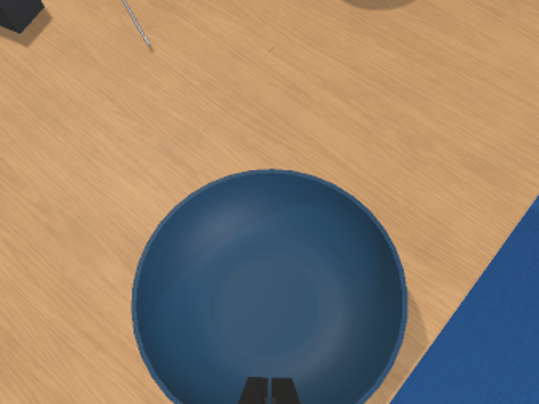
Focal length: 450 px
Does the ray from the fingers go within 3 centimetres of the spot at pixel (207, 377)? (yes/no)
No.

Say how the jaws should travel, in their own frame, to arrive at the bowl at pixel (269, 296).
Left 0.1 centimetres, up 0.0 centimetres, forward 17.0 centimetres.

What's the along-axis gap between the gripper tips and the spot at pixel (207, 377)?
13.9 centimetres.

